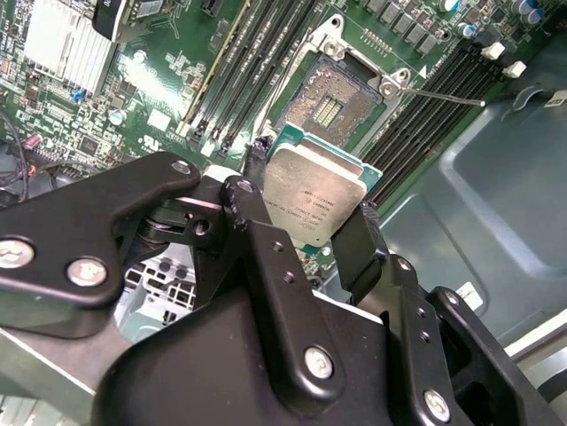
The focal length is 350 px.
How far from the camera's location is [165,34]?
0.21m

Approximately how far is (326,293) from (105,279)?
0.27 metres

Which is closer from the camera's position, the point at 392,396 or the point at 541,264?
the point at 392,396

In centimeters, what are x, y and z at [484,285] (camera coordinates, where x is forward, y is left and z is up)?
(18.2, -10.6, -3.9)

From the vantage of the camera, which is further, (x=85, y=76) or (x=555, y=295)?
(x=85, y=76)

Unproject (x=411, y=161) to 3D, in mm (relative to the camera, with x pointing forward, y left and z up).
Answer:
(262, -97, 37)

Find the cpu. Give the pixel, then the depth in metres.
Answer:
(312, 198), 0.144 metres

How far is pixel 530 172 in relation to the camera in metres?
0.19

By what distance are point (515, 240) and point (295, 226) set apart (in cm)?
11.9

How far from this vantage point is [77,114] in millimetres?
241

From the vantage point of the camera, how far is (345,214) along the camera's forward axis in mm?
152

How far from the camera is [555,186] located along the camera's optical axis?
17.7cm

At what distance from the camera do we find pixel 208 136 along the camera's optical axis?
0.803ft

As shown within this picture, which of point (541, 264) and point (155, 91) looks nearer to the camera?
point (541, 264)

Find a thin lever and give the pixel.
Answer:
(443, 97)

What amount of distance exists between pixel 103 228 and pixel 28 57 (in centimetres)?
21.0

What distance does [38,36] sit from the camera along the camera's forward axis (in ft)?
0.68

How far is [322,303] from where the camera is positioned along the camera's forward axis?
8.9cm

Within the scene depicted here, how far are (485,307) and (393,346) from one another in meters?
0.12
